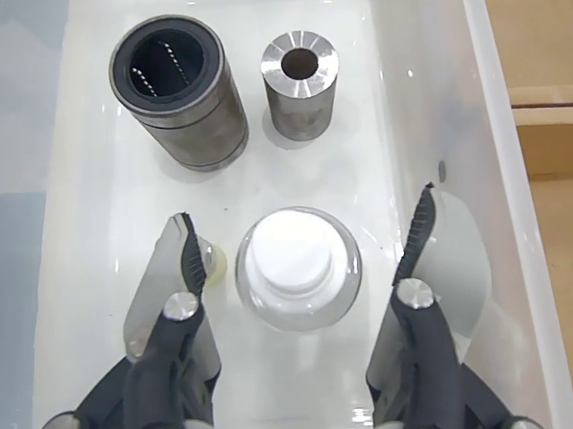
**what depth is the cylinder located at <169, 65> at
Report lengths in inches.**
The cylinder located at <169, 65> sits about 7.1in away.

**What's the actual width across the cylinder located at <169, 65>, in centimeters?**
Just about 4.8cm.

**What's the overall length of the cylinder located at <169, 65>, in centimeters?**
close to 7.9cm

